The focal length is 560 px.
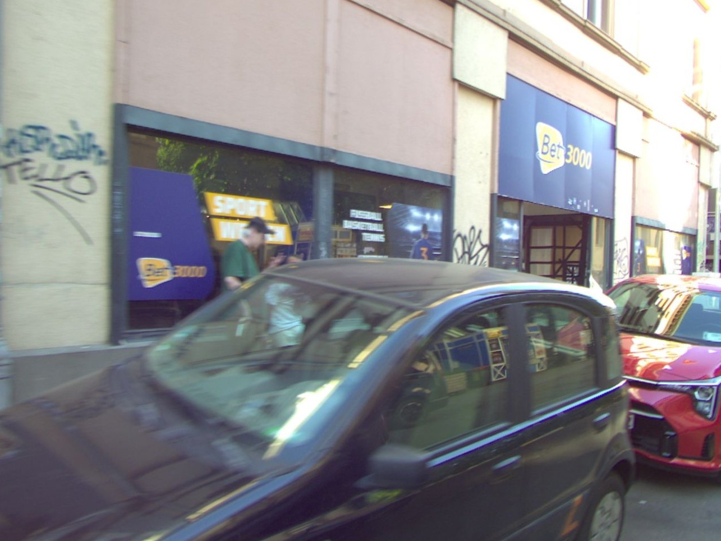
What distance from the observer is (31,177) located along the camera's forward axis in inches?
161

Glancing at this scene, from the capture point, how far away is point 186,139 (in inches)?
198

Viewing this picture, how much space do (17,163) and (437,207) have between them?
5169 mm

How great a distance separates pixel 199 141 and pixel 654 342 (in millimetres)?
4258

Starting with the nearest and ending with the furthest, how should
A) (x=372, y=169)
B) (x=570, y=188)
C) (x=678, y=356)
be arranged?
1. (x=678, y=356)
2. (x=372, y=169)
3. (x=570, y=188)

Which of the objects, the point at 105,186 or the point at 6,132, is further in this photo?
the point at 105,186

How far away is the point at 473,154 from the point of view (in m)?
8.27

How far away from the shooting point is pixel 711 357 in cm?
437

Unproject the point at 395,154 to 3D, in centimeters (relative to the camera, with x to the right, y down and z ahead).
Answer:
(43, -138, 696)

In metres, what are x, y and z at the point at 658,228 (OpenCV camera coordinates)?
(7.12, -0.96, 13.98)

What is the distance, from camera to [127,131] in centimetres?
460

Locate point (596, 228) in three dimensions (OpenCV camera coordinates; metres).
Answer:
(4.85, -0.84, 11.95)

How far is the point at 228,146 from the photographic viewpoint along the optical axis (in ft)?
17.4

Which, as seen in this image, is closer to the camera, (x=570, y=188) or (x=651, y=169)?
(x=570, y=188)

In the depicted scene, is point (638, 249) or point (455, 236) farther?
point (638, 249)

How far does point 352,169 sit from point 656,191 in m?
9.80

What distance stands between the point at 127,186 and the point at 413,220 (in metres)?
3.86

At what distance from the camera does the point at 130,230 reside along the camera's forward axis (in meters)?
4.62

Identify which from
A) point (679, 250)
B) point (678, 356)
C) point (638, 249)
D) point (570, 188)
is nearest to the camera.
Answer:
point (678, 356)

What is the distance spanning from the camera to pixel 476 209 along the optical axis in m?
8.35

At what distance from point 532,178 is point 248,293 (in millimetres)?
7739

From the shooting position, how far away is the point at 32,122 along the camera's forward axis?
4.07m

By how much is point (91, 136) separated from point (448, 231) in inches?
192
